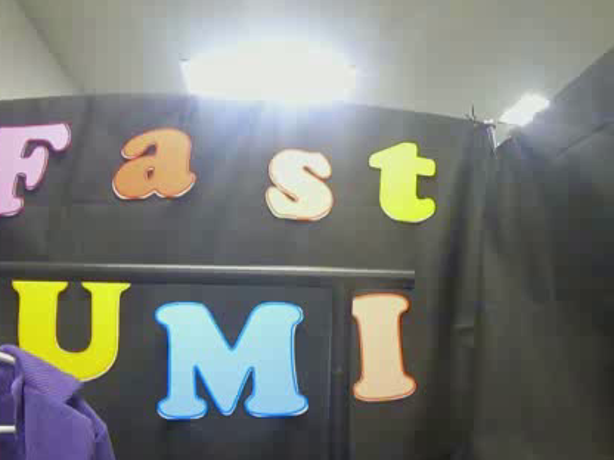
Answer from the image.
Does the spot at pixel 171,70 lie farther from the camera than the spot at pixel 272,241?

yes

Does the spot at pixel 120,123 lie farther from the camera than the spot at pixel 73,357?

yes

Does the spot at pixel 430,2 lie farther from the camera than the spot at pixel 67,187?

yes

What's the depth to the spot at pixel 105,64, in meters? Answer in a sentence.

It's about 3.20 meters away.

How far from the spot at pixel 430,2 is the spot at pixel 73,357, in meters? Tell me briefly.

Straight line: 2.62 meters.

